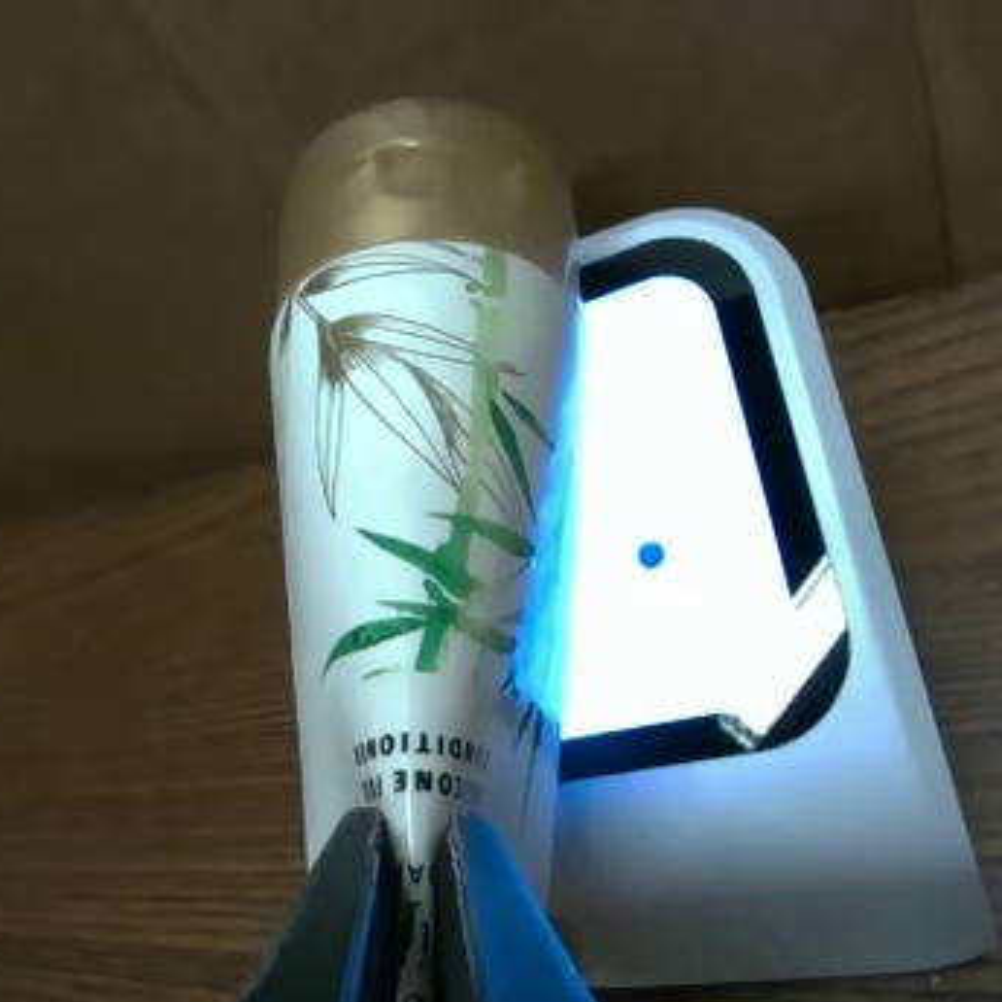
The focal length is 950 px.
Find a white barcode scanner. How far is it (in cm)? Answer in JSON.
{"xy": [860, 831], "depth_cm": 13.1}
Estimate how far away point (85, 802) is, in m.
0.300
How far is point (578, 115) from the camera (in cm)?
21.3
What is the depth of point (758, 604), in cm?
14.1
